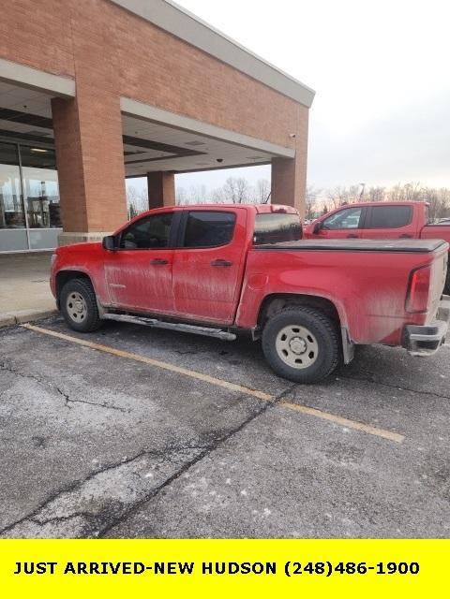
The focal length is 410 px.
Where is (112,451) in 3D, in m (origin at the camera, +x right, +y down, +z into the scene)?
(-0.85, 1.15, 3.07)

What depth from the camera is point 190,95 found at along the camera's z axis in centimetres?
1234

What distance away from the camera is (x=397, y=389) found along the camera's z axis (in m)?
4.18

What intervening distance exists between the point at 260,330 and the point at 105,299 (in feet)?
8.18

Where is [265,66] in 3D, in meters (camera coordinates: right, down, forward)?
(1.53, -8.72, 15.22)

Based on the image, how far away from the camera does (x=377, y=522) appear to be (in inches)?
92.4

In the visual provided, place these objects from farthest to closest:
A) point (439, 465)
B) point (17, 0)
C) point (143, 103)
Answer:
point (143, 103), point (17, 0), point (439, 465)

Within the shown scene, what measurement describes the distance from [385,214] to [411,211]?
51 cm

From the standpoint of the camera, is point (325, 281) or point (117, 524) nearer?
point (117, 524)

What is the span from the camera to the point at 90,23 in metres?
9.49

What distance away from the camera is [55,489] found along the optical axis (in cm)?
264

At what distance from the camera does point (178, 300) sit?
513 centimetres

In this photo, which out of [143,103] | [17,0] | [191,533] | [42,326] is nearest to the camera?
[191,533]

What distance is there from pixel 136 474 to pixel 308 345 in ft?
7.10

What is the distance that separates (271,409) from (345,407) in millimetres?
694

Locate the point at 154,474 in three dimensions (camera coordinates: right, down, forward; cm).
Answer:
(-48, 120, 279)

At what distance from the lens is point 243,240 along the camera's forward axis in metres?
4.56

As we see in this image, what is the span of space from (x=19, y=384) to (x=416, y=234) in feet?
26.3

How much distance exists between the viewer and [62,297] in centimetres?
639

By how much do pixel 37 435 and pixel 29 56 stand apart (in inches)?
333

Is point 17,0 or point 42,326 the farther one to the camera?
point 17,0

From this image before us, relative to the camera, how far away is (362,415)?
11.9 ft
